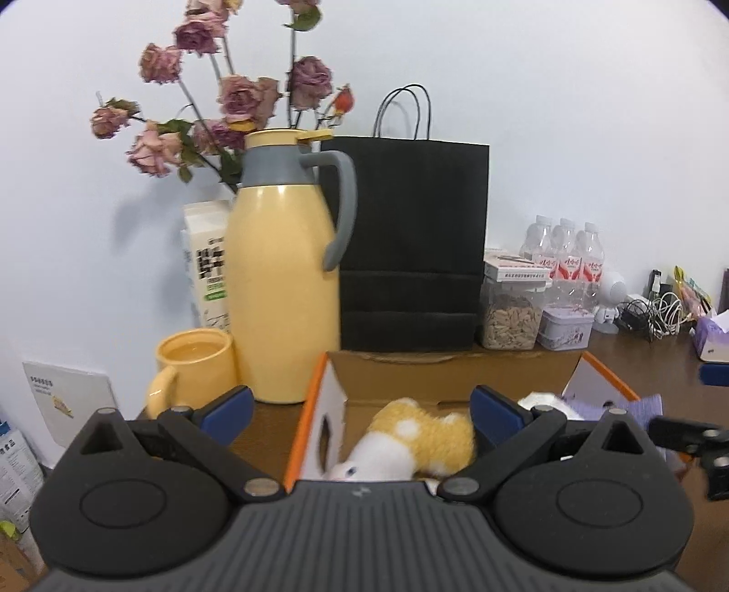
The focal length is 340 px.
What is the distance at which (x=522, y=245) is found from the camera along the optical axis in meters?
0.617

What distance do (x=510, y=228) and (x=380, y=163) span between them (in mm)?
301

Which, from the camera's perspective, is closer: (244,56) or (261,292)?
(261,292)

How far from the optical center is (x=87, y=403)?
684 mm

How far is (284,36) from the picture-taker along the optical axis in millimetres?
469

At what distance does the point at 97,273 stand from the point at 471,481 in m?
0.819

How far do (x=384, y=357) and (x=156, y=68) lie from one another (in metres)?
0.488

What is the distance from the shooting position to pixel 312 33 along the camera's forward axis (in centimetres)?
47.1

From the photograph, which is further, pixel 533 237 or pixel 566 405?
pixel 533 237

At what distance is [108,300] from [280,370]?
21.19 inches

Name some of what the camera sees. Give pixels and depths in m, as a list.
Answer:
- seed jar [510,319]: 0.518 m
- yellow thermos jug [283,292]: 0.354 m
- yellow mug [193,364]: 0.328 m
- black paper bag [412,245]: 0.499 m
- open cardboard box [436,378]: 0.380 m
- milk carton [204,267]: 0.422 m

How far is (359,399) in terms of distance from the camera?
0.391 metres

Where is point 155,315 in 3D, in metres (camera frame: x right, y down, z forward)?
(-0.439, 0.025, 0.628)

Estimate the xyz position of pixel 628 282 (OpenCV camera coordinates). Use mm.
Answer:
(651, -54, 650)

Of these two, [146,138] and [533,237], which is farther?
[533,237]

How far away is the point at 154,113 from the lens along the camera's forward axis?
498 mm

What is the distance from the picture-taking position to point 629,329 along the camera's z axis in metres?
0.610

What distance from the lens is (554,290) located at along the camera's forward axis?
590mm
